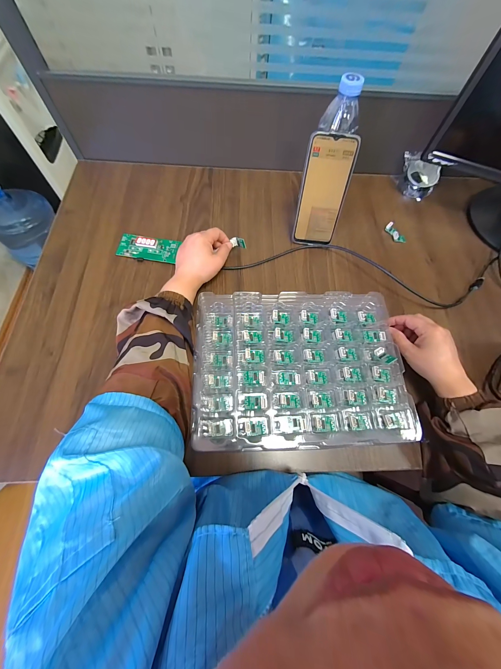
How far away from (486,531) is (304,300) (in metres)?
0.322

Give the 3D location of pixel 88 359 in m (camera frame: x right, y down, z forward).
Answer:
(-0.237, 0.036, 0.353)

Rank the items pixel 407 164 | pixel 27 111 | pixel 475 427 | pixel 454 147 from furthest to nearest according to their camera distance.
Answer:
pixel 27 111 → pixel 454 147 → pixel 407 164 → pixel 475 427

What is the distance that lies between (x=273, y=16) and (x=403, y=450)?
80.77 inches

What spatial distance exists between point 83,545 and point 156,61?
1627 millimetres

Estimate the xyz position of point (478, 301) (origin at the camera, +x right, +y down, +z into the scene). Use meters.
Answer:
(0.414, -0.061, 0.438)

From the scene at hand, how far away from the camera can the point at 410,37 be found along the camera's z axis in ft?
4.647

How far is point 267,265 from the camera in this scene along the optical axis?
17.39 inches

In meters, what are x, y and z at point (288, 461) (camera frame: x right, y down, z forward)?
(0.051, 0.170, 0.323)

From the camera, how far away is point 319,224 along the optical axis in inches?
17.31

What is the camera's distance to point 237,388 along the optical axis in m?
0.316

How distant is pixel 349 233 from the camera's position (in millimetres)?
487

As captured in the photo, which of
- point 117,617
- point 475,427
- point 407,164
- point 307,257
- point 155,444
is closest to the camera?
point 117,617

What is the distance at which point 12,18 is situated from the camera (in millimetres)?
336

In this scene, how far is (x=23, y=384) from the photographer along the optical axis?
32.8cm

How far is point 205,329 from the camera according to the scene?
346mm

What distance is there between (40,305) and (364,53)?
231.3 centimetres

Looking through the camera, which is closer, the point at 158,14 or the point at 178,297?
the point at 178,297

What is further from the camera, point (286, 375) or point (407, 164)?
point (407, 164)

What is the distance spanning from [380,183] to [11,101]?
1.218m

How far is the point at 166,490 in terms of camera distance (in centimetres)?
21.1

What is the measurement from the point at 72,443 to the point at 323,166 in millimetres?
486

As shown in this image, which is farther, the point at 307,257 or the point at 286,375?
the point at 307,257
